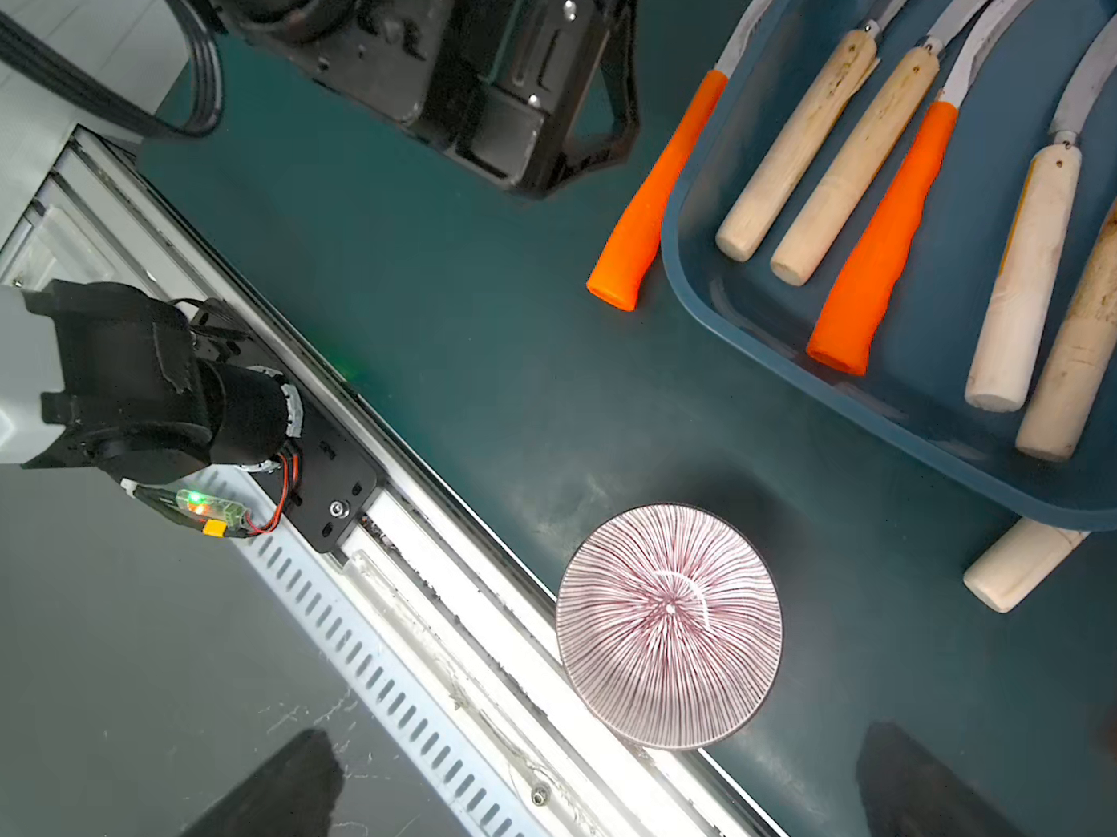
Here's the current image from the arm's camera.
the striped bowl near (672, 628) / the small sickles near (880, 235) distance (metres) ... 0.228
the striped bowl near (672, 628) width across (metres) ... 0.113
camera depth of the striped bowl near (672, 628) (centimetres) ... 30.5
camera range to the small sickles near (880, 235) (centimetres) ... 28.7
